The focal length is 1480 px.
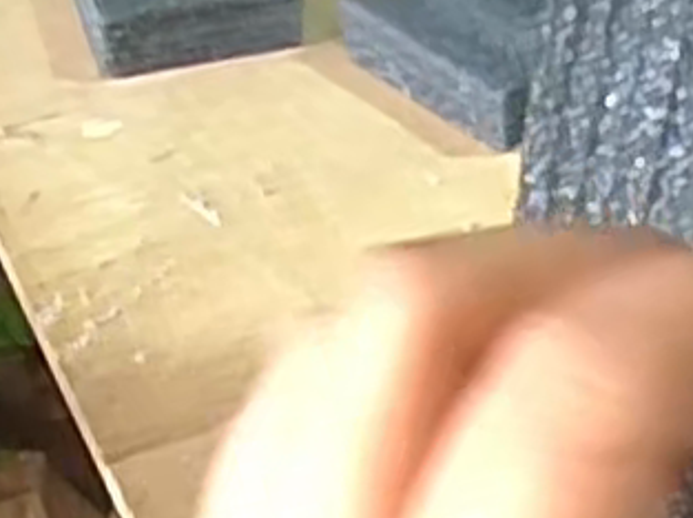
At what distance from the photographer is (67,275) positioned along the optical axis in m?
0.438

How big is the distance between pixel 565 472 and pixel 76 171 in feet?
1.167

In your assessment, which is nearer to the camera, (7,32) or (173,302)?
(173,302)

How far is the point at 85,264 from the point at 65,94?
0.084 metres

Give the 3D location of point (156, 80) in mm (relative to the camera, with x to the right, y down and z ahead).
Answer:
(-65, -61, 507)

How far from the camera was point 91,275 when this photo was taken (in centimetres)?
43.8

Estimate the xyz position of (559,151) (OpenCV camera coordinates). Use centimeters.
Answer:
(3.0, -1.5, 21.0)

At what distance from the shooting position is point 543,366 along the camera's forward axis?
0.466 feet

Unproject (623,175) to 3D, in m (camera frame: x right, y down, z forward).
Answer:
(0.039, -0.012, 0.207)

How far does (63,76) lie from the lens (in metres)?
0.508

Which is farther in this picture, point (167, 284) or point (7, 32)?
point (7, 32)

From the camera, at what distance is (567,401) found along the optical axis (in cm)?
13.9

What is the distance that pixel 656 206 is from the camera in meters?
0.206

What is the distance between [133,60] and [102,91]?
1.6 centimetres

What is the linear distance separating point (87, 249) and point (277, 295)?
6.3cm

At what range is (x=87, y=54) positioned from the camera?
0.516m

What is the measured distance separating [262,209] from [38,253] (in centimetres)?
6.9

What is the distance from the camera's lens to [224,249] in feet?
1.456

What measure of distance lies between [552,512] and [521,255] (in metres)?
0.037

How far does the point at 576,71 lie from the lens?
0.659 feet
